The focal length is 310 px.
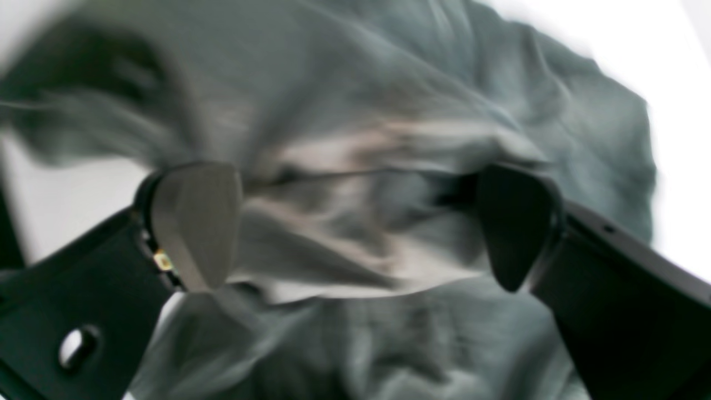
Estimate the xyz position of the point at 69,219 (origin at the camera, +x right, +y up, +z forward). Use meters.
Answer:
(-0.169, -0.011, 0.177)

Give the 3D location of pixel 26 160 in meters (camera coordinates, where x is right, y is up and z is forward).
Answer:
(-0.178, 0.022, 0.161)

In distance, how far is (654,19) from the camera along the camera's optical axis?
0.972 ft

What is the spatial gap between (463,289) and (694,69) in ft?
1.186

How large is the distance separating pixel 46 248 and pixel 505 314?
27.6 cm

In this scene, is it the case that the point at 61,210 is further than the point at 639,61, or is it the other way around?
the point at 639,61

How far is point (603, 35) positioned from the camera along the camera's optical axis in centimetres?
27.8

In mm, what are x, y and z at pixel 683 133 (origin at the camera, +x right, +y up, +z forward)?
(318, 65, 290)

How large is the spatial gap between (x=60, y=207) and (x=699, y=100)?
1.787 feet

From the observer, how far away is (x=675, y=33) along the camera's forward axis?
0.988ft

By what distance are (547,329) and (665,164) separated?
0.205 m

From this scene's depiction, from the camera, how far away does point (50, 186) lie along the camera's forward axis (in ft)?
0.573

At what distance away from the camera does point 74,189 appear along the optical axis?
0.170m

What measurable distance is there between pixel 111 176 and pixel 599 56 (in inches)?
15.16

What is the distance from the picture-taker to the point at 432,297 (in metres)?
0.172

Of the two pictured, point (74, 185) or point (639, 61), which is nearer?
point (74, 185)

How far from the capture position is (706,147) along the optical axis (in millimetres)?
296

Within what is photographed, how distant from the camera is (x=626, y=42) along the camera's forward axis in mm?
285

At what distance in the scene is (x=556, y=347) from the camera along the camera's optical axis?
219mm

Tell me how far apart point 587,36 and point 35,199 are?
17.13 inches

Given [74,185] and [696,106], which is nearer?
[74,185]
